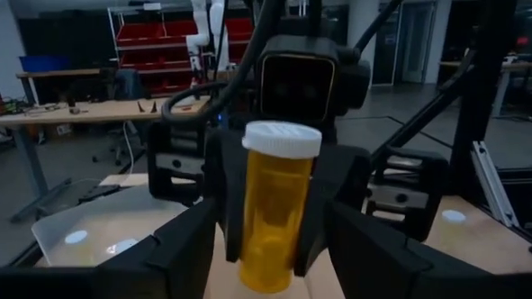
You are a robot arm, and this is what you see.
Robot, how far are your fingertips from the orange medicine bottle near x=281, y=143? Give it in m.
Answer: 0.033 m
